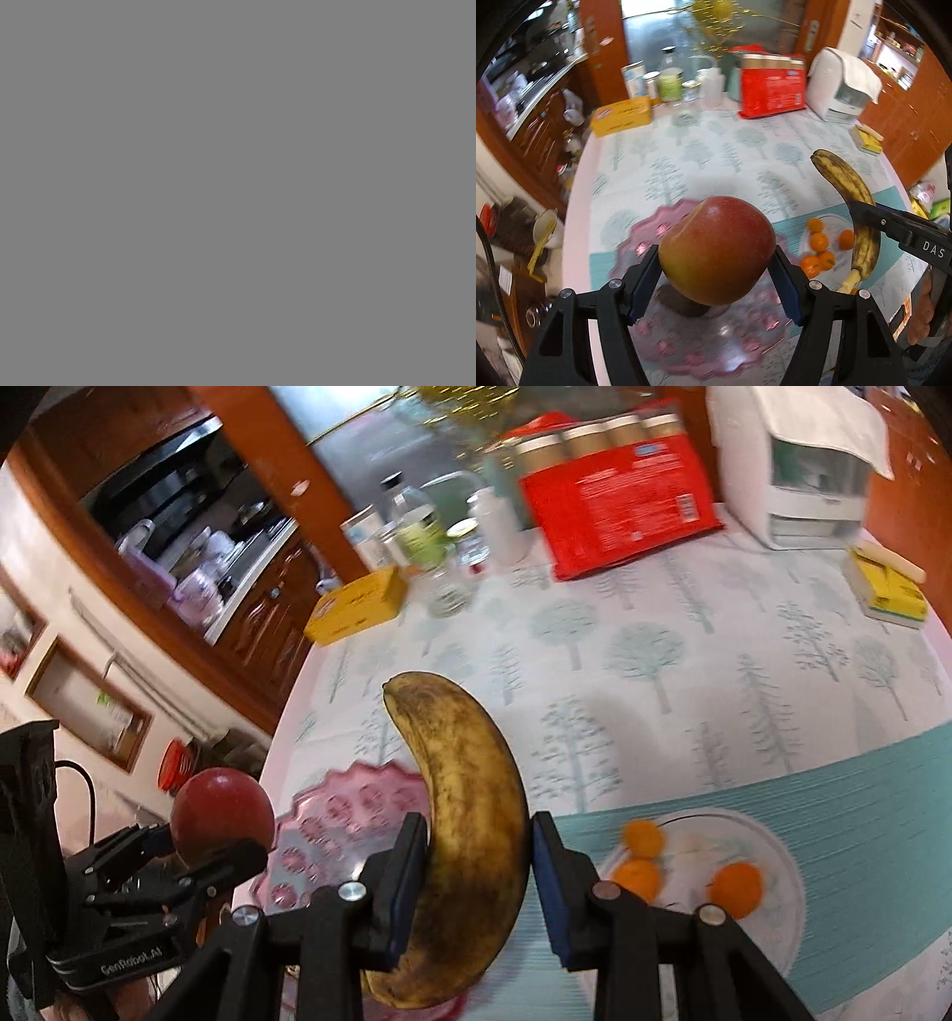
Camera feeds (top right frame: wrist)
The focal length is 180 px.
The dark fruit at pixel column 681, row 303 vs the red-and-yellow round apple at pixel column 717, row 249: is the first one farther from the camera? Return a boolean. True
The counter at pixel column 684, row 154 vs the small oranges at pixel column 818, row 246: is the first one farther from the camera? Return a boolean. True
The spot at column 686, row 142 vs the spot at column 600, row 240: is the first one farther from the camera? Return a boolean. True
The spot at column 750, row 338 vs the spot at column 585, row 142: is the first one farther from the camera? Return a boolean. False
